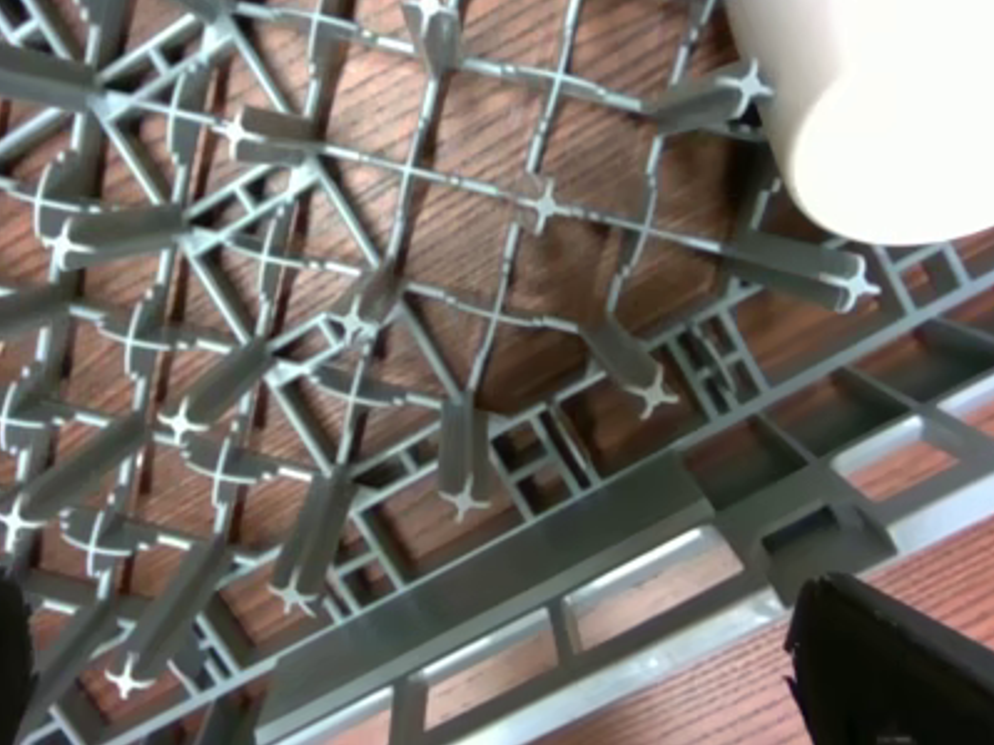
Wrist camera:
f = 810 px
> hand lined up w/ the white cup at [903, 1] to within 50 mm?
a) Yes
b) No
b
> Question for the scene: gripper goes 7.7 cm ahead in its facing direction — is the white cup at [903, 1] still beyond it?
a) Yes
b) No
a
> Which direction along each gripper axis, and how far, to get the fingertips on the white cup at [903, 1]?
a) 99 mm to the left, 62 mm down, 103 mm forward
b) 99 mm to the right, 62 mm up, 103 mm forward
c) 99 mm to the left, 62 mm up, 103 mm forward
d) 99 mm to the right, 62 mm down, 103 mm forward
b
